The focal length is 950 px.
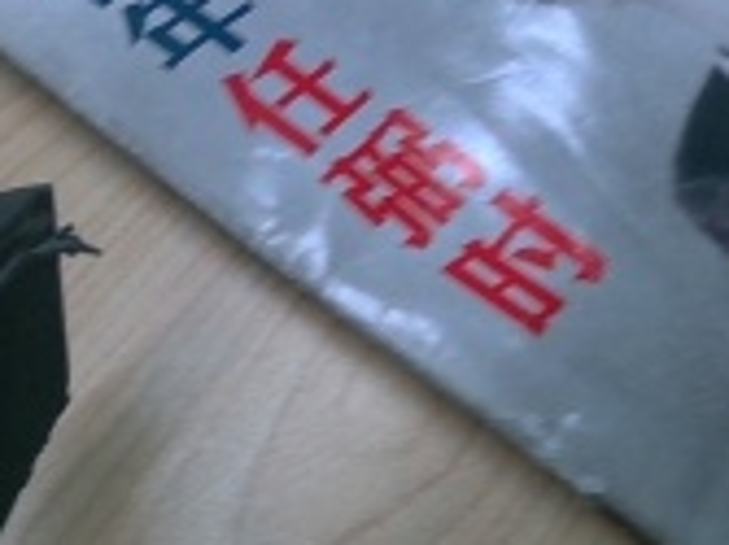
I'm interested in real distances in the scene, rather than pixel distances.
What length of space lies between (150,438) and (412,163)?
0.164 ft

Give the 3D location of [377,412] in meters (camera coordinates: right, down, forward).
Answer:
(0.001, 0.017, 0.119)

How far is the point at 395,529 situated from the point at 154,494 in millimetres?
28

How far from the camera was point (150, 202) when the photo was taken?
0.129 meters

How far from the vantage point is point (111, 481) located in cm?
11.3

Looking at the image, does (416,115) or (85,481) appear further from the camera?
(416,115)

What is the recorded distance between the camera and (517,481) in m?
0.117

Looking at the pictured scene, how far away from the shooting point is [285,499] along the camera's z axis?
0.372 feet

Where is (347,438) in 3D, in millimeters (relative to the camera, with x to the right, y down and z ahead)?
(-2, 20, 117)

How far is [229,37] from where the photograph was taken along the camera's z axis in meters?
0.136

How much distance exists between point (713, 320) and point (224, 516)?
2.57 inches

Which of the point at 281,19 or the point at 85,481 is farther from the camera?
the point at 281,19

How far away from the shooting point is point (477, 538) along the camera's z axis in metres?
0.113

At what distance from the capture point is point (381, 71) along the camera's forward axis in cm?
13.6

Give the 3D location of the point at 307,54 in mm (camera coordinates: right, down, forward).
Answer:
(-8, -32, 136)

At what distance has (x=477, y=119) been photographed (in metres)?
0.134

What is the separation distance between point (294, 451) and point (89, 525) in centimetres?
2.5

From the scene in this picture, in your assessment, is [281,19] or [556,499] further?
[281,19]

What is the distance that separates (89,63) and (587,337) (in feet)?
0.256

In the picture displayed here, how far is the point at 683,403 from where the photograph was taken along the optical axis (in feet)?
0.385
